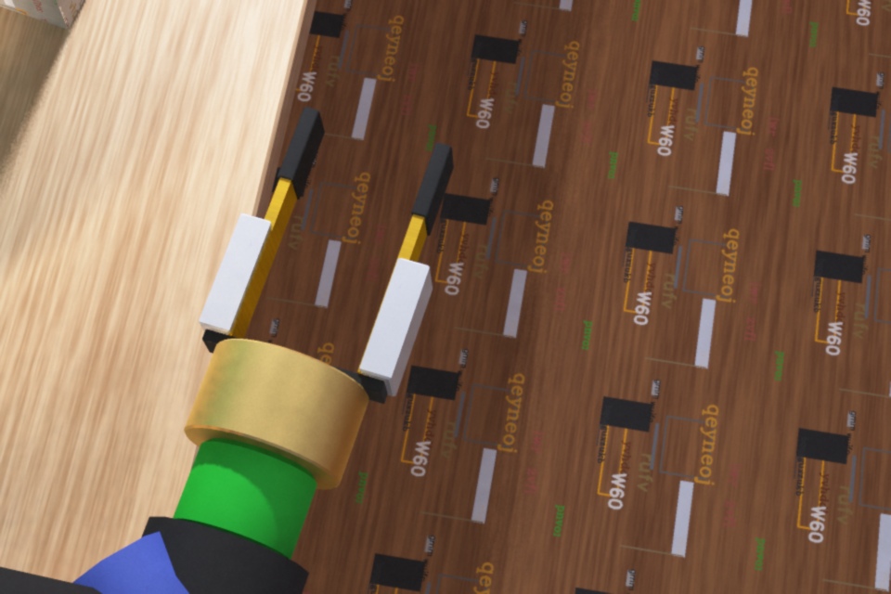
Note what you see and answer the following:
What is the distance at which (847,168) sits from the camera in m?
1.946

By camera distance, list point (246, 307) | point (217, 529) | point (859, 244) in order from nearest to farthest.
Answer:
point (217, 529)
point (246, 307)
point (859, 244)

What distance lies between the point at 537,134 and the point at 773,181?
0.284 meters

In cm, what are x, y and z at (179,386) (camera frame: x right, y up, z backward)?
(-14.0, -4.7, -86.8)

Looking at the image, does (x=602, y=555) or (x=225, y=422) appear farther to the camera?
(x=602, y=555)

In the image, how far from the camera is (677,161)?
195.1cm

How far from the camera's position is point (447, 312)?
188.1 cm

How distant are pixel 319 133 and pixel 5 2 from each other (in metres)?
0.241

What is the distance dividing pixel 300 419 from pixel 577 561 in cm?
107.7

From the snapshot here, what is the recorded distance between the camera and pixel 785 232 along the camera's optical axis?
191.5 centimetres

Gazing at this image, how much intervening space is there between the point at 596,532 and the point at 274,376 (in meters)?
1.091

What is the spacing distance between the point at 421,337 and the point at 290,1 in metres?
0.940

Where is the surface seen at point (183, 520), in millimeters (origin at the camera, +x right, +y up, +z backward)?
(-118, -100, -739)

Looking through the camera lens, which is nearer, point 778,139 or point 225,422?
point 225,422

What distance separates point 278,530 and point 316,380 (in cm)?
6.9

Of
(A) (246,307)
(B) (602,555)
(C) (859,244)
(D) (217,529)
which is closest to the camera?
(D) (217,529)

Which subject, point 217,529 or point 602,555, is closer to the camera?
point 217,529

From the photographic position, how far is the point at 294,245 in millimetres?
1914

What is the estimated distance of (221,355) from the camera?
0.760 metres

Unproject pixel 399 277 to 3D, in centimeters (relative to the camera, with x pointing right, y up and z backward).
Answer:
(-2.2, 0.9, -78.2)

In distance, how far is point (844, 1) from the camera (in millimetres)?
2033

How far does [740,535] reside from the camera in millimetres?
1781

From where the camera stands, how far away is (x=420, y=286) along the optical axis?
780mm
